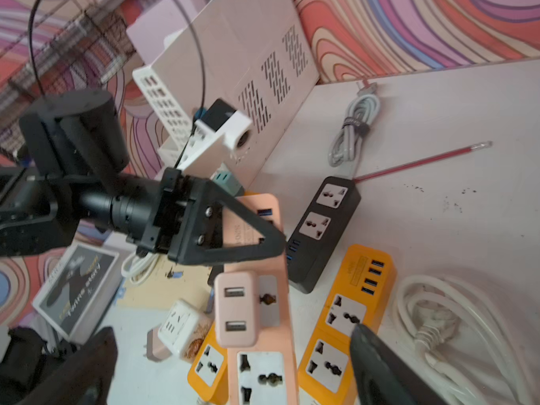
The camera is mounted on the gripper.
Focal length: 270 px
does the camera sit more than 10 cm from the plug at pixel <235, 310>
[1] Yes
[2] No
[1] Yes
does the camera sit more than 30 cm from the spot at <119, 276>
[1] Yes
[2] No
[1] Yes
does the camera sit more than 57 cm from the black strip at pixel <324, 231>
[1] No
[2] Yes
[1] No
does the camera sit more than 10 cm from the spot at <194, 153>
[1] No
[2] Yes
[2] Yes
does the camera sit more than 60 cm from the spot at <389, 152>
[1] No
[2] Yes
[1] No
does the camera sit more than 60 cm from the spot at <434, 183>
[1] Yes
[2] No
[2] No
